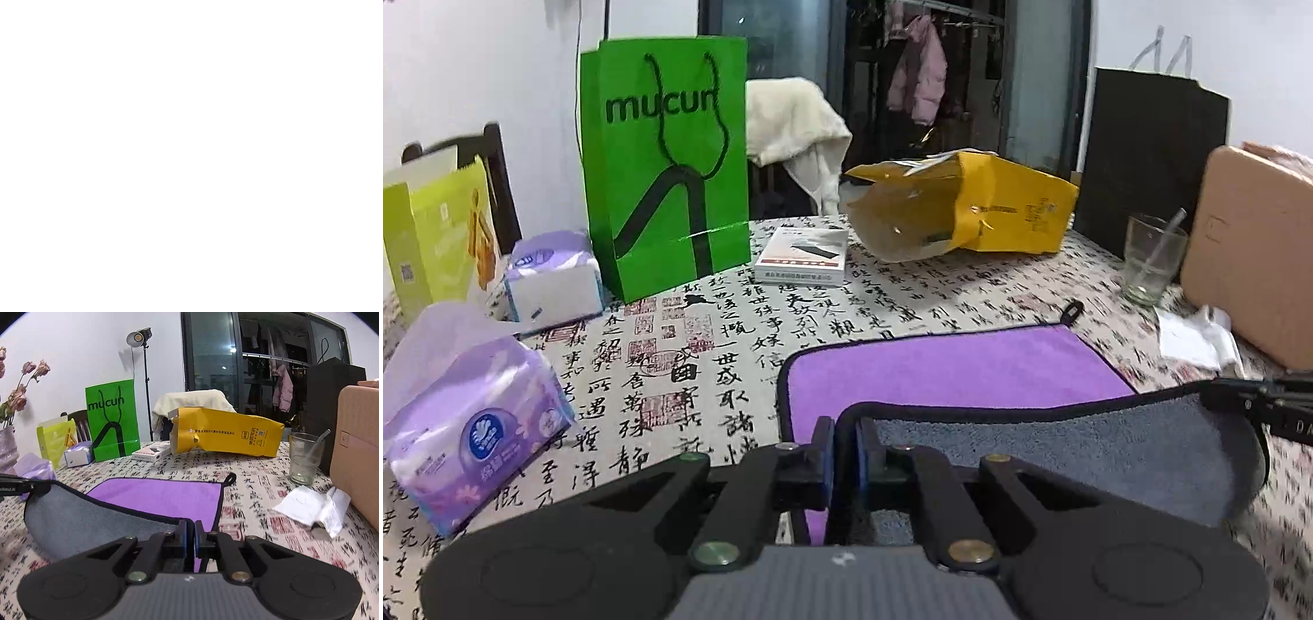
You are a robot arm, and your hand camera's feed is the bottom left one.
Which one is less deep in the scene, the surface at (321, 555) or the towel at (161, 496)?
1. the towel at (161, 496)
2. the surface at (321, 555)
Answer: 2. the surface at (321, 555)
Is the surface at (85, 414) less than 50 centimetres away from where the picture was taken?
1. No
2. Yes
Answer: 1. No
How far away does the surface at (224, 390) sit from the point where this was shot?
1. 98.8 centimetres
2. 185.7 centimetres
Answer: 2. 185.7 centimetres
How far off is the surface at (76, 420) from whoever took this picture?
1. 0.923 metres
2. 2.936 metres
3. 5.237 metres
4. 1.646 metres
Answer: 1. 0.923 metres
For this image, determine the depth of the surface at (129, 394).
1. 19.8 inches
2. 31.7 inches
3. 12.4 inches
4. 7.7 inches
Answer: 1. 19.8 inches
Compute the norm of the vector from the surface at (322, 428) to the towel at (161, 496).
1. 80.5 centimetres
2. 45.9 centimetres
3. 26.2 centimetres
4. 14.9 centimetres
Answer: 2. 45.9 centimetres
